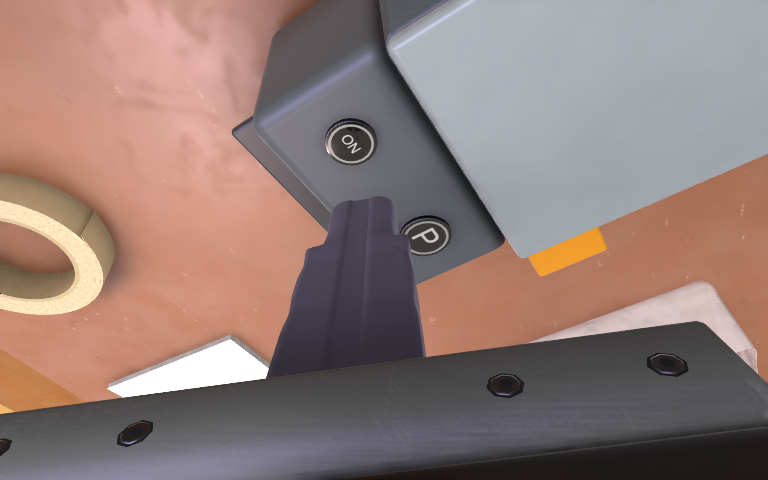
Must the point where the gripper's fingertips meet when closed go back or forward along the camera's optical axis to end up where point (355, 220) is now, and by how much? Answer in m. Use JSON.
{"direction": "back", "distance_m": 0.023}

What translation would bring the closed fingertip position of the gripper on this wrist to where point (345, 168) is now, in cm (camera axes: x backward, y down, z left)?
(-3.9, -2.7, 1.1)

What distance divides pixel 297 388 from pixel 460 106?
0.480 ft

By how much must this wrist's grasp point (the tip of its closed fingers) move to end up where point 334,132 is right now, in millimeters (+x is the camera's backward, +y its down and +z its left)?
(-23, -40, 14)

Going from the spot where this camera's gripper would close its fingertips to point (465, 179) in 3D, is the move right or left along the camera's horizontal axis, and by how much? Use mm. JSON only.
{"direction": "right", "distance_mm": 43}

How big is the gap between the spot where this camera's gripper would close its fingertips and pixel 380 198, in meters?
0.015

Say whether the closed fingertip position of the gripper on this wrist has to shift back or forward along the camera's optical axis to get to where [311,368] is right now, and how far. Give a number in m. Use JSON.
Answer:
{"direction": "back", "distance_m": 0.091}

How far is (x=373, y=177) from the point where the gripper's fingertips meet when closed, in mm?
49

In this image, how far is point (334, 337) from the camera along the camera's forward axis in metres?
0.104

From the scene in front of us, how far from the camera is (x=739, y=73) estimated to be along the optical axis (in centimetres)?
19.2

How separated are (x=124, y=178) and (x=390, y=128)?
8.31 inches

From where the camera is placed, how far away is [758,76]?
0.633 feet

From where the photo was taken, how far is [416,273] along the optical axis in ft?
0.897

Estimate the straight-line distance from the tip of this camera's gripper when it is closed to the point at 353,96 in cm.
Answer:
5.5

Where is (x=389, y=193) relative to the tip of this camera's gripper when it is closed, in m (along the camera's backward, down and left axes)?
(-0.050, -0.018, -0.009)

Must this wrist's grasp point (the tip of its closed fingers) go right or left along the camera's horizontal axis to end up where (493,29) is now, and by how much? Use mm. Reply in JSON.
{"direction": "right", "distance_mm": 43}

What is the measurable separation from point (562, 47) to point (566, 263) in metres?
0.116

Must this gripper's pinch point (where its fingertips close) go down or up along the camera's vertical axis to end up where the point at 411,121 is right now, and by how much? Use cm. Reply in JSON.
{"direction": "up", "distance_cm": 4.5}

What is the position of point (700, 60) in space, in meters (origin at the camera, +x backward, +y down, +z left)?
(-0.187, -0.065, -0.115)

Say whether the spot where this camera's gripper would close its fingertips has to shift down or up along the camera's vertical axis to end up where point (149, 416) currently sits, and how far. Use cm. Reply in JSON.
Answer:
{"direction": "down", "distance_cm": 2.9}
